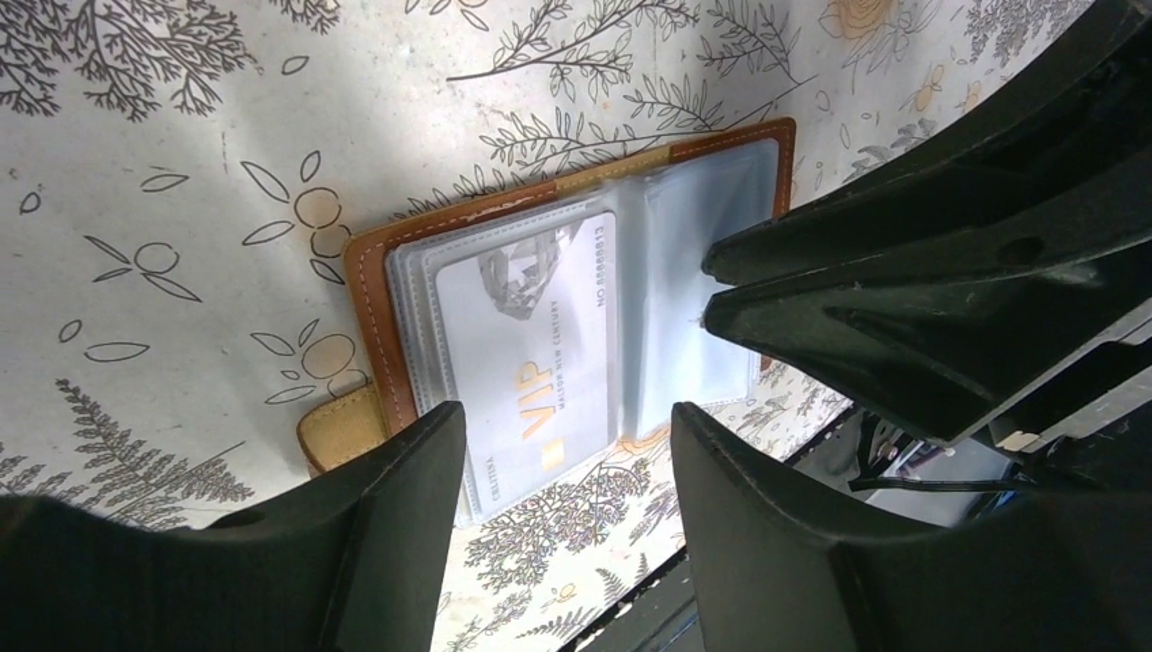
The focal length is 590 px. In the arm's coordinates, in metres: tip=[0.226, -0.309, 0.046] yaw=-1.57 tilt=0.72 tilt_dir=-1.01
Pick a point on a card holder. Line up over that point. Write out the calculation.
Card holder: at (363, 277)
Going straight down, the gripper lands at: (526, 369)
Error right in the picture ≈ -0.038 m
Error up in the picture ≈ 0.036 m
Picture right, in the arm's axes = (cos(yaw), sin(yaw)) = (cos(-1.57), sin(-1.57)) = (0.001, -1.000)
Picture up, in the arm's axes = (-sin(yaw), cos(yaw)) = (1.000, 0.001)
Move = error right * picture right + error up * picture up = -0.038 * (0.001, -1.000) + 0.036 * (1.000, 0.001) = (0.036, 0.038) m
New position = tip + move = (0.226, -0.309) + (0.036, 0.038) = (0.262, -0.271) m
Length of the move = sqrt(0.036^2 + 0.038^2) = 0.052 m
Lined up before moving (within 0.02 m)? 0.052 >= 0.02, so no
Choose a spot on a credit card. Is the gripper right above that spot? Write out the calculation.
Credit card: at (523, 347)
Going straight down, the gripper lands at: (526, 369)
Error right in the picture ≈ -0.001 m
Error up in the picture ≈ 0.007 m
Picture right, in the arm's axes = (cos(yaw), sin(yaw)) = (cos(-1.57), sin(-1.57)) = (0.001, -1.000)
Picture up, in the arm's axes = (-sin(yaw), cos(yaw)) = (1.000, 0.001)
Move = error right * picture right + error up * picture up = -0.001 * (0.001, -1.000) + 0.007 * (1.000, 0.001) = (0.007, 0.001) m
New position = tip + move = (0.226, -0.309) + (0.007, 0.001) = (0.233, -0.308) m
Length of the move = sqrt(0.007^2 + 0.001^2) = 0.007 m
Lined up (within 0.02 m)? 0.007 < 0.02, so yes
